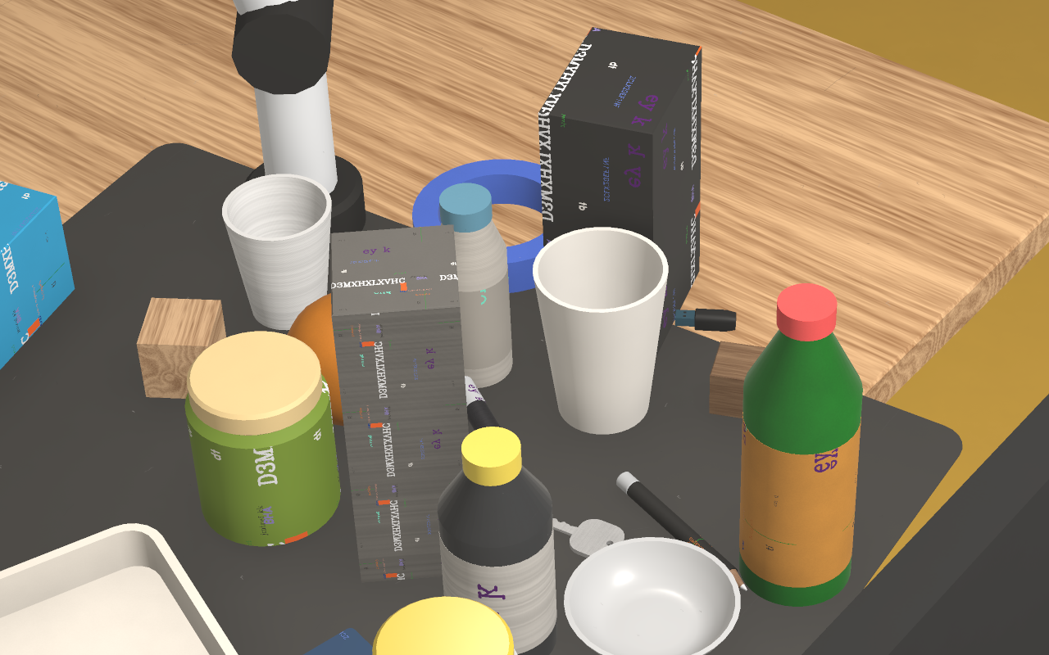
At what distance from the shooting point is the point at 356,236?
132.1cm

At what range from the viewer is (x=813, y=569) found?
4.447 ft

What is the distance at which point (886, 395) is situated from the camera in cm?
153.3

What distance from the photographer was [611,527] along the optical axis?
142.0cm

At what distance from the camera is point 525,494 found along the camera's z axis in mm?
1285

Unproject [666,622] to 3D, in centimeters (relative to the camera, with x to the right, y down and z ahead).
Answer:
(7.6, 15.9, 136.2)

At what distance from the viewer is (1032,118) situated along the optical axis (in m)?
1.71

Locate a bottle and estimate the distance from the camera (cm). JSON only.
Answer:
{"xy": [501, 539], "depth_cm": 128.0}

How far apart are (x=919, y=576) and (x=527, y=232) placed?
893 millimetres

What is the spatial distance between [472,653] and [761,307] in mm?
465

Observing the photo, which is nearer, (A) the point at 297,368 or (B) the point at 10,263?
(A) the point at 297,368

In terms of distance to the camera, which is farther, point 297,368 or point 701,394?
point 701,394

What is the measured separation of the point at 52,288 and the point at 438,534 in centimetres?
34.5

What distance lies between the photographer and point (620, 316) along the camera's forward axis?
4.633 feet

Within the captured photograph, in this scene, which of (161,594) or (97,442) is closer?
(161,594)

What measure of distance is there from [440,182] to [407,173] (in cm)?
5.6

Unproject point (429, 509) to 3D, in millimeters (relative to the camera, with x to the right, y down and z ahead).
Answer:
(-51, 98, 1365)

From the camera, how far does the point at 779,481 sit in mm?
1316
